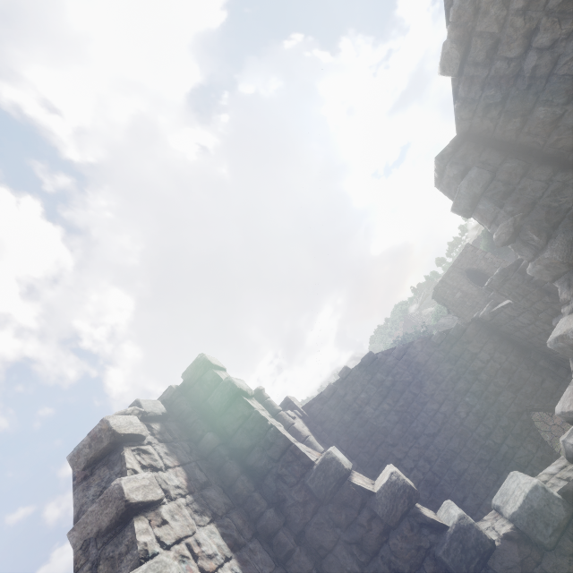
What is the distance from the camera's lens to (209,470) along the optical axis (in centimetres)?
497

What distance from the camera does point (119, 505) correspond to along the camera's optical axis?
3.18 metres

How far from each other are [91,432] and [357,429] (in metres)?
11.7

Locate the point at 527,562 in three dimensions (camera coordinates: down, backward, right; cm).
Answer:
(360, -374, 315)

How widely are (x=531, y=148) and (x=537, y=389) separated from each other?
10.6 m

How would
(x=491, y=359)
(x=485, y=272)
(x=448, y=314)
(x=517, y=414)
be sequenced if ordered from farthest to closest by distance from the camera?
(x=448, y=314), (x=485, y=272), (x=491, y=359), (x=517, y=414)

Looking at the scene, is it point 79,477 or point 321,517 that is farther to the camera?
point 321,517

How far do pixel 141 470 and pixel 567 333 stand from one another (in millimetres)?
6843

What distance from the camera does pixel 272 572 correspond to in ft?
13.1

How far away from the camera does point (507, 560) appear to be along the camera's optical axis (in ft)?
12.5

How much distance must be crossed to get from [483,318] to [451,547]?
10997mm

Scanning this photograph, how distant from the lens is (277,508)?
480 centimetres

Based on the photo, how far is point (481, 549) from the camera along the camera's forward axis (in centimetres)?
386

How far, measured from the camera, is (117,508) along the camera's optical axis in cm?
317

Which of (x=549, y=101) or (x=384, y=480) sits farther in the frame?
(x=549, y=101)

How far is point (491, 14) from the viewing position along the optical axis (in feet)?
15.4

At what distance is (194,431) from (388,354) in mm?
10760

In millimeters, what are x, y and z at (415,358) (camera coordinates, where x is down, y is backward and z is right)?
(3390, -13477, 6086)

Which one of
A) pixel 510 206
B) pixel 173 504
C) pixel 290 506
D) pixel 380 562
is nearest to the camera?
pixel 173 504

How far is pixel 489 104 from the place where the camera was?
576 centimetres

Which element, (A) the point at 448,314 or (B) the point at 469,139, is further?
(A) the point at 448,314

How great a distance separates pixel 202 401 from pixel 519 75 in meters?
8.57

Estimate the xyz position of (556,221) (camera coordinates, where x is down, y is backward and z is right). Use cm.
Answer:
(-121, -533, 502)
